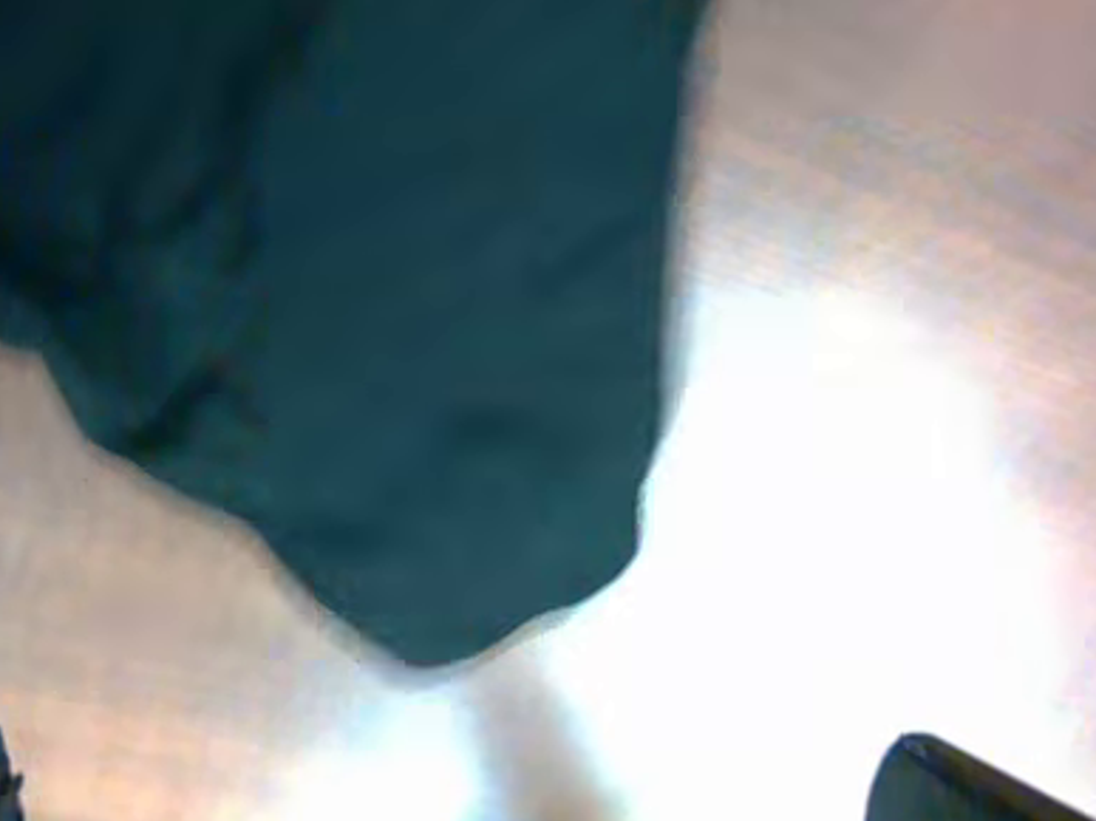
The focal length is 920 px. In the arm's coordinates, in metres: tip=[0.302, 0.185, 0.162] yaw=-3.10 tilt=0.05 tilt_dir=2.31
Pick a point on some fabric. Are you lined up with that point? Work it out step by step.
Fabric: pixel (264, 162)
Where the gripper would land: (425, 324)
Offset right in the picture ~ -0.036 m
Offset up in the picture ~ 0.037 m
Picture right, in the arm's axes = (cos(yaw), sin(yaw)) = (cos(-3.10), sin(-3.10)) = (-0.999, -0.042)
Picture up, in the arm's axes = (-sin(yaw), cos(yaw)) = (0.042, -0.999)
Move = offset right * picture right + offset up * picture up = -0.036 * (-0.999, -0.042) + 0.037 * (0.042, -0.999) = (0.038, -0.035) m
Goal = tip + move = (0.302, 0.185) + (0.038, -0.035) = (0.340, 0.150) m
Length of the move = sqrt(0.038**2 + (-0.035)**2) = 0.052 m
Lined up (within 0.02 m)? 0.052 >= 0.02, so no
